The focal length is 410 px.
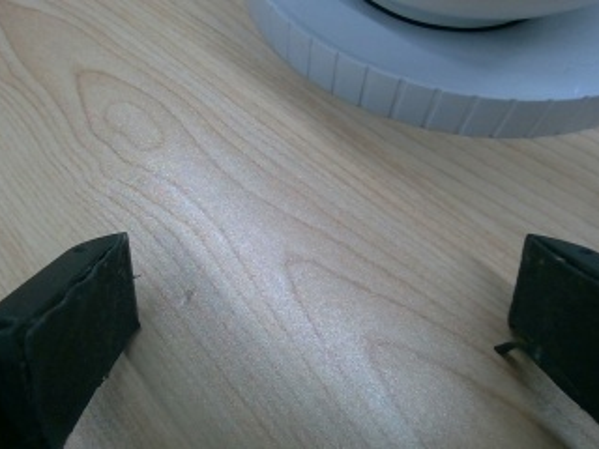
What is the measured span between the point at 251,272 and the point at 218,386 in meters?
0.03

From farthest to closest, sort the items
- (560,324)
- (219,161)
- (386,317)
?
(219,161), (386,317), (560,324)

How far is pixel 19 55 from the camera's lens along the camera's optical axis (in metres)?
0.14

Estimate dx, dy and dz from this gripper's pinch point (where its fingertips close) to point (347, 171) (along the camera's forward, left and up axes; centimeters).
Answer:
(0.4, -0.9, 2.2)

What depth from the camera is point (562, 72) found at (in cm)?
11.8

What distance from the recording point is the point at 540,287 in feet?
0.26

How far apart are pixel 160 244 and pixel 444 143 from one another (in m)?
0.09

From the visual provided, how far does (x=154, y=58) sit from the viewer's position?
0.14 m

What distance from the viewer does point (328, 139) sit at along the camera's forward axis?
4.80 inches

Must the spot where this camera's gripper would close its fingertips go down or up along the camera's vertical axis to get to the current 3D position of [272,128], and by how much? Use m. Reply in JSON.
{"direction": "up", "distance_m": 0.036}

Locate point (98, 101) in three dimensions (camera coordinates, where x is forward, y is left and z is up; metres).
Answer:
(0.127, 0.064, 0.039)

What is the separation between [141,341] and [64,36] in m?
0.12

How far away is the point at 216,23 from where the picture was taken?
146 mm

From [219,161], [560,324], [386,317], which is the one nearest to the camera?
[560,324]

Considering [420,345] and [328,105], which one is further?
[328,105]

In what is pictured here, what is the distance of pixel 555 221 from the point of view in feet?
0.36

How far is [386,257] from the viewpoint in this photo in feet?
0.34

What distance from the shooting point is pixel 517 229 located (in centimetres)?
10.9

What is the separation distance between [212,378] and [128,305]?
25mm

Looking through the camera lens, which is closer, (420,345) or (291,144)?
(420,345)

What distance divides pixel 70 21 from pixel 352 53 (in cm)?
10.6

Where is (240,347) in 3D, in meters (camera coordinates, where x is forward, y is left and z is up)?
(0.093, 0.014, -0.028)

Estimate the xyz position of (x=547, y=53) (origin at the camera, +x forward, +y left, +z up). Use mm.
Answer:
(122, -73, 51)

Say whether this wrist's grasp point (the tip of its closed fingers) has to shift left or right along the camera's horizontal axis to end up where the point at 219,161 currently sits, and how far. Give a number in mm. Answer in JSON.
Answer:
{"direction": "left", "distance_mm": 28}

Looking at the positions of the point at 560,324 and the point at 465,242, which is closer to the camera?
the point at 560,324

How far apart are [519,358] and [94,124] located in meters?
0.13

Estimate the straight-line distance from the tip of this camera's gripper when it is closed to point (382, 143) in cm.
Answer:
3.7
